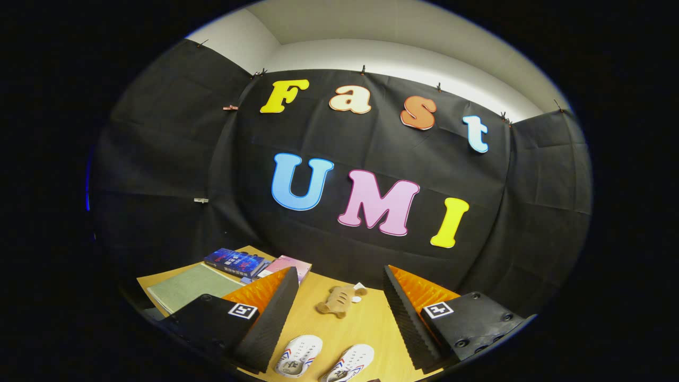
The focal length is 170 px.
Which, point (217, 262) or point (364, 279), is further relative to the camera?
point (364, 279)

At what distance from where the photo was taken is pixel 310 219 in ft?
3.08

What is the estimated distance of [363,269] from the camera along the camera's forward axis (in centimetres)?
87.9

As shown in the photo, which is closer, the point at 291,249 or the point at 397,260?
the point at 397,260

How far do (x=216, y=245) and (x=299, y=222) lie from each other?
77.7 cm

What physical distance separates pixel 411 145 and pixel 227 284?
104.1 cm

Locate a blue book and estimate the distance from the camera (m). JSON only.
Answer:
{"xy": [236, 262], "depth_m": 0.641}

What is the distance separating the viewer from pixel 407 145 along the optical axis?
83.5 cm

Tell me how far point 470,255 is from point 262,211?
132.3 centimetres

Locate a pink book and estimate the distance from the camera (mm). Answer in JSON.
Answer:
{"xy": [283, 261], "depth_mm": 735}

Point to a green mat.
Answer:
(185, 286)

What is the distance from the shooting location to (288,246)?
3.214ft

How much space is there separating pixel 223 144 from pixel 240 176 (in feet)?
1.16

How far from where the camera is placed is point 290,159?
947 mm

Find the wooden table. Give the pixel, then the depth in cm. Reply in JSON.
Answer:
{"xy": [366, 323], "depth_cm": 47.9}

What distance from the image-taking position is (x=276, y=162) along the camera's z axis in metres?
0.97

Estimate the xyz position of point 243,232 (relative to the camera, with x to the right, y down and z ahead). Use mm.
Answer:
(-730, 281, 1082)

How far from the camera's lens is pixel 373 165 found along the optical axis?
2.849 ft

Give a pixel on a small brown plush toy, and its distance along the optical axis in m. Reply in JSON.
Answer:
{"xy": [338, 300], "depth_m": 0.559}

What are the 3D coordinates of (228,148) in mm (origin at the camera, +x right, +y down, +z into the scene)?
(-856, -416, 1028)

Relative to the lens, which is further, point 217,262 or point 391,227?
point 391,227

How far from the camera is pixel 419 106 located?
0.82 meters
